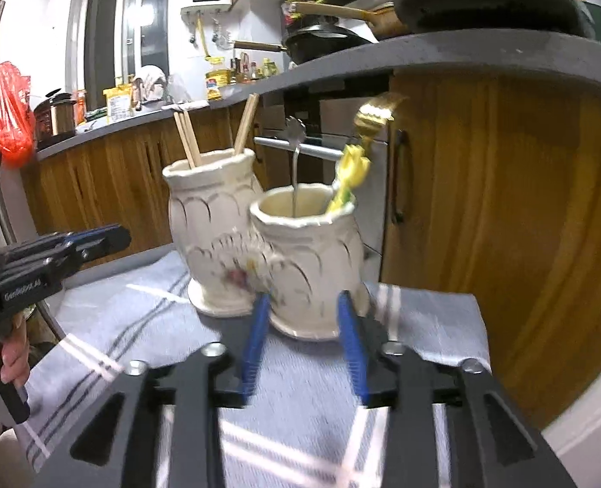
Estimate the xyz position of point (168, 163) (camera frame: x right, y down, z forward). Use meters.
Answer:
(-0.650, -0.391, 1.141)

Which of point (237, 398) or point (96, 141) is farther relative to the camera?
point (96, 141)

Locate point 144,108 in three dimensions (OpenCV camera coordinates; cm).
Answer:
(-97.6, -83.7, 128.1)

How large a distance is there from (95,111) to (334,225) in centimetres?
194.6

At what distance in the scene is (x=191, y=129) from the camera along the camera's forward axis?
23.0 cm

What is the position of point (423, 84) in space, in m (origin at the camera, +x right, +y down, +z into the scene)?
(0.167, -0.215, 0.283)

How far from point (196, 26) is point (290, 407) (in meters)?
2.030

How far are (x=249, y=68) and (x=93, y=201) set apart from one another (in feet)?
3.790

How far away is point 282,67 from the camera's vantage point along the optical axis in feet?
4.762

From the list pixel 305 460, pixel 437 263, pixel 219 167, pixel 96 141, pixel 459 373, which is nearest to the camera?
pixel 459 373

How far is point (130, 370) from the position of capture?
69mm

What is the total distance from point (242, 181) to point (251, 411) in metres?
0.177

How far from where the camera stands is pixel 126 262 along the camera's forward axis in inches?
48.06

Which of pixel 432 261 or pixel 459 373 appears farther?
pixel 432 261

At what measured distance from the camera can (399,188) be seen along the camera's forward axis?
1.300 feet

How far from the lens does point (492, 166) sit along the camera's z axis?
0.240 meters

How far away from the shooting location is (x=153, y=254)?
1.285 metres

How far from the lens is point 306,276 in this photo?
0.582ft

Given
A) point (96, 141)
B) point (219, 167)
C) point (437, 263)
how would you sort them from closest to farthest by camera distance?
point (219, 167), point (437, 263), point (96, 141)

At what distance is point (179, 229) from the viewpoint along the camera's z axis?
19.9cm

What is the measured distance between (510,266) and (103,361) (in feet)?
1.536

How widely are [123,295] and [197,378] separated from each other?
29.5cm

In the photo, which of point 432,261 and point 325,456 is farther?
point 432,261
